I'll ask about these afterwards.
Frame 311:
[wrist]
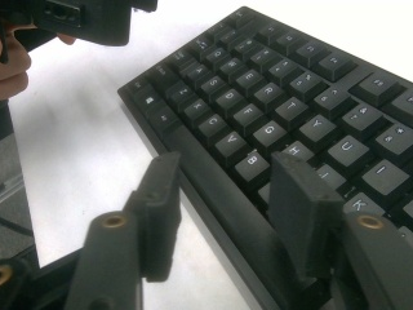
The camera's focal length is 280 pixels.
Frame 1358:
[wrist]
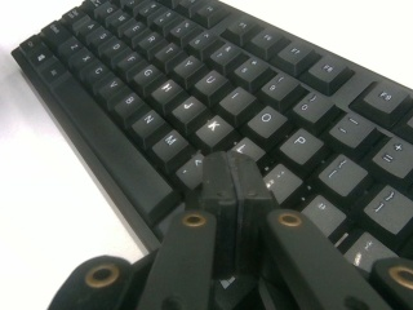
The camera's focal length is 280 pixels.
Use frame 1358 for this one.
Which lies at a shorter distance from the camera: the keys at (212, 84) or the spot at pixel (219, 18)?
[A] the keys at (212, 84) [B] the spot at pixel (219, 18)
[A] the keys at (212, 84)
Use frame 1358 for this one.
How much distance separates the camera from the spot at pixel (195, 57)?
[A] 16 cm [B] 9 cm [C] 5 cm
[A] 16 cm
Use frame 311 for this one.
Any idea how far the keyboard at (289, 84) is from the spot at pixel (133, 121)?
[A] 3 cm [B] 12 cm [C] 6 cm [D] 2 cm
[B] 12 cm
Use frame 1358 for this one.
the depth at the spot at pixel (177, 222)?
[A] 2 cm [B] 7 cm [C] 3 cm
[B] 7 cm
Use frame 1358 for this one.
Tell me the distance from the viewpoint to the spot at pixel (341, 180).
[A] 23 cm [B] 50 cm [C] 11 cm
[C] 11 cm
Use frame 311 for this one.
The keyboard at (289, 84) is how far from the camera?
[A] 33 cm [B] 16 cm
[B] 16 cm
